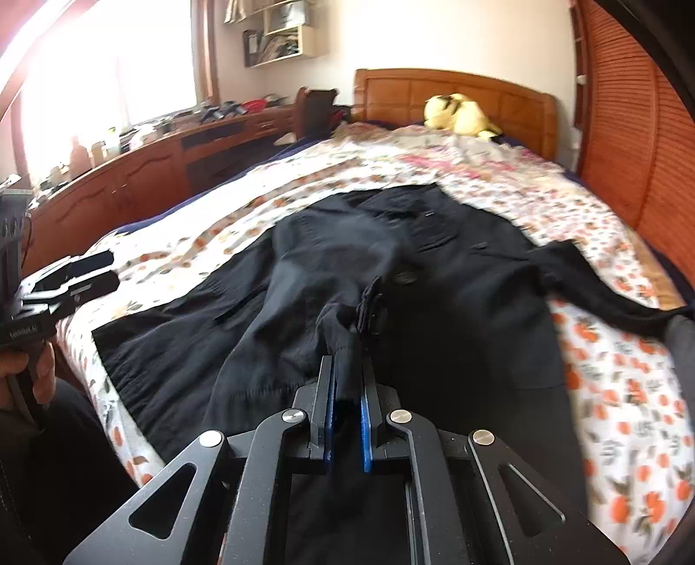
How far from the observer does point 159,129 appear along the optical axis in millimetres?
1165

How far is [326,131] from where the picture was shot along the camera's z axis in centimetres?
146.0

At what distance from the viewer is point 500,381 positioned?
21.1 cm

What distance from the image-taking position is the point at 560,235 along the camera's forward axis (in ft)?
1.679

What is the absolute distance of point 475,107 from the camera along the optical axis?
1.209 metres

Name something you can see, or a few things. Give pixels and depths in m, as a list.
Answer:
- black coat [456, 304]: 0.289 m

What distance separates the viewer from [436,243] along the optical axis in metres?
0.409

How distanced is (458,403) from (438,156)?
125.0cm

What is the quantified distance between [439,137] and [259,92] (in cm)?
157.8

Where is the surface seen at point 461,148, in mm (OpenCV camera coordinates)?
(599, -787, 1211)

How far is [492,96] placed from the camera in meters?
1.272

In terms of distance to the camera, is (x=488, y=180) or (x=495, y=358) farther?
(x=488, y=180)

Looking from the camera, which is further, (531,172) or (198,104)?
(198,104)

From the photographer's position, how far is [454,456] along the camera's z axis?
6.2 cm

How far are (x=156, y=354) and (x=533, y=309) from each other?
1.435 ft

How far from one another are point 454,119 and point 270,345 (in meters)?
1.709

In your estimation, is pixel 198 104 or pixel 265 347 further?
pixel 198 104

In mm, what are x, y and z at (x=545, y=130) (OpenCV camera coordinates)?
(1336, -1125, 1218)
